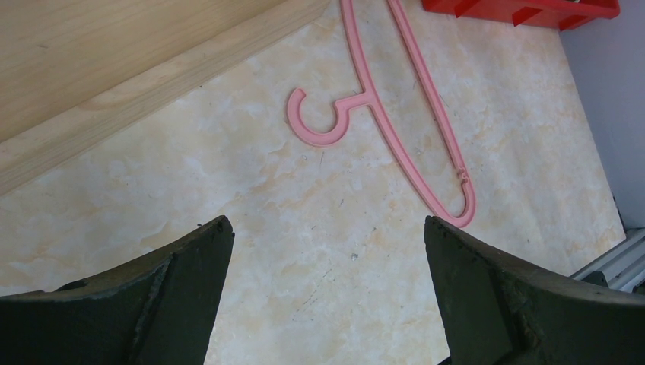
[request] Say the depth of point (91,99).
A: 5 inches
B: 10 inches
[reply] B: 10 inches
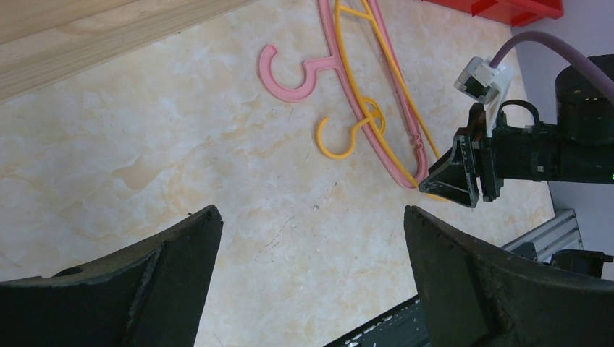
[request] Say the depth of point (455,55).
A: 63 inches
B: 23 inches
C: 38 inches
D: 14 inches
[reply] B: 23 inches
